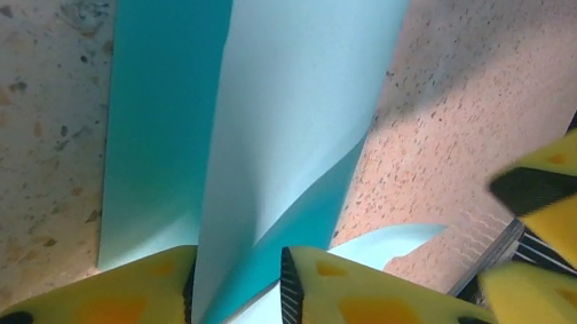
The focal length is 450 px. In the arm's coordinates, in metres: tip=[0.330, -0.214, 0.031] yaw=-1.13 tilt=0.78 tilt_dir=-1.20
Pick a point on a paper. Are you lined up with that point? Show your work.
Paper: at (318, 1)
Where the gripper would land if lowered vertically: (188, 220)
Error right in the image ≈ 0.042 m
Error up in the image ≈ 0.043 m
Image right, in the arm's axes = (cos(yaw), sin(yaw)) = (cos(-1.13), sin(-1.13)) = (0.427, -0.904)
Image up, in the arm's axes = (-sin(yaw), cos(yaw)) = (0.904, 0.427)
Move = error right × image right + error up × image up = 0.042 × (0.427, -0.904) + 0.043 × (0.904, 0.427) = (0.057, -0.020) m
New position = tip + move = (0.330, -0.214) + (0.057, -0.020) = (0.387, -0.234) m
Distance to move = √(0.057² + (-0.020)²) = 0.060 m
Lined up (within 0.02 m)? 0.060 ≥ 0.02, so no
